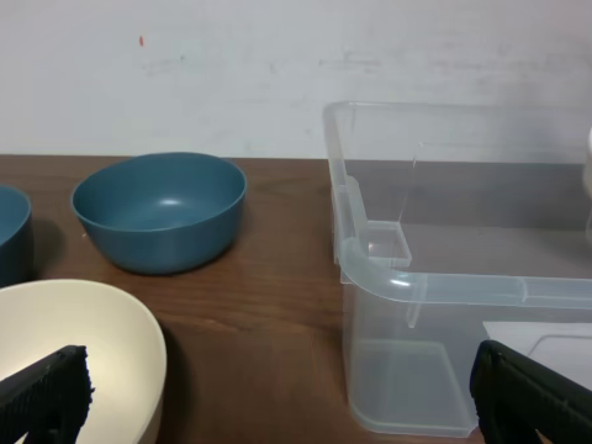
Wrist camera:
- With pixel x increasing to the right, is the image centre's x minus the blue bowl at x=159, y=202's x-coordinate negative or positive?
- positive
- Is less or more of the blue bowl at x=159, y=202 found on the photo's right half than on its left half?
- less
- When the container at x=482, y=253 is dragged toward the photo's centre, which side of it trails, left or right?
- right
